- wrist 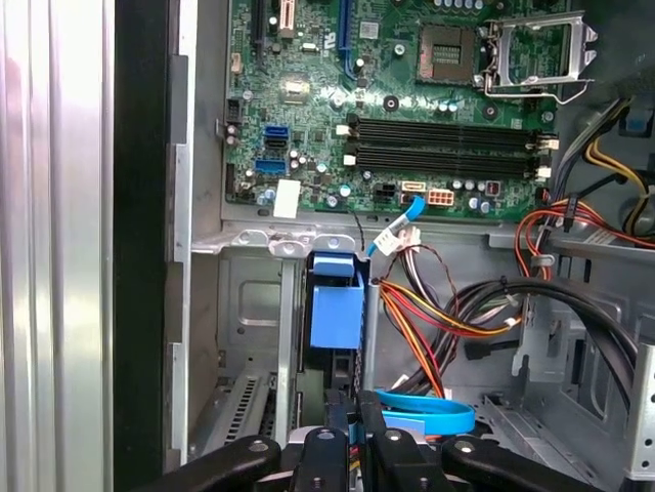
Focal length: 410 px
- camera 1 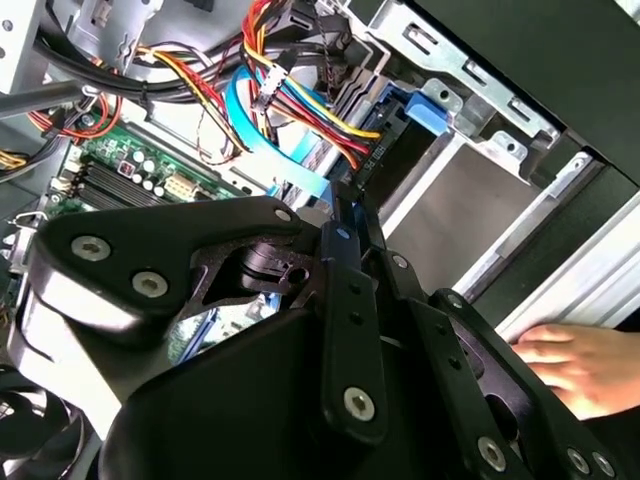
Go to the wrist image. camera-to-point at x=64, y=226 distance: 12.5 inches
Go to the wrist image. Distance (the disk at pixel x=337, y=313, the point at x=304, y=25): 8.9 inches
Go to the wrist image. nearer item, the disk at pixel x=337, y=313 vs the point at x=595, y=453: the disk at pixel x=337, y=313
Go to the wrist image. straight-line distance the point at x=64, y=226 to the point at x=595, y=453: 15.9 inches
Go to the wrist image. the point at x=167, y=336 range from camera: 6.1 inches
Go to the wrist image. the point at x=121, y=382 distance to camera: 6.0 inches
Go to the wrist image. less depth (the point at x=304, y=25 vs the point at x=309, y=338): the point at x=309, y=338
